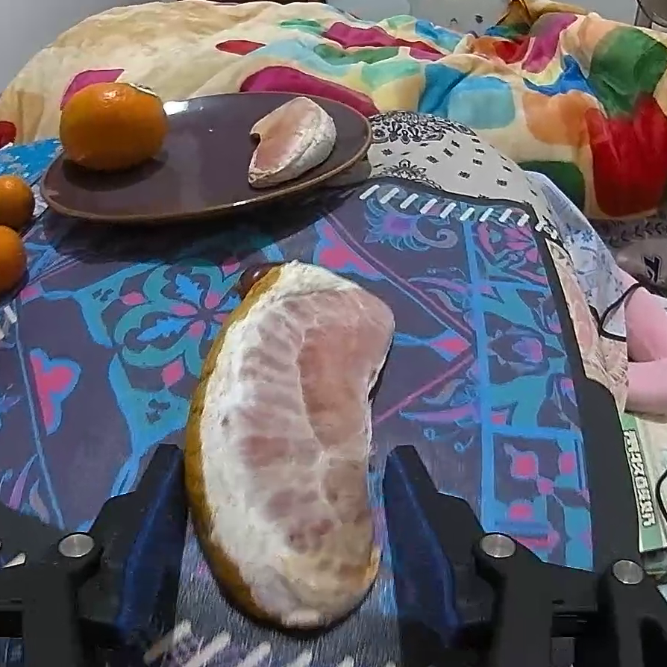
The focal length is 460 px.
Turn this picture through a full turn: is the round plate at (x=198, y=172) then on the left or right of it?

left

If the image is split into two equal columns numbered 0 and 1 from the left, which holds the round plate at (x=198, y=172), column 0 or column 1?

column 0

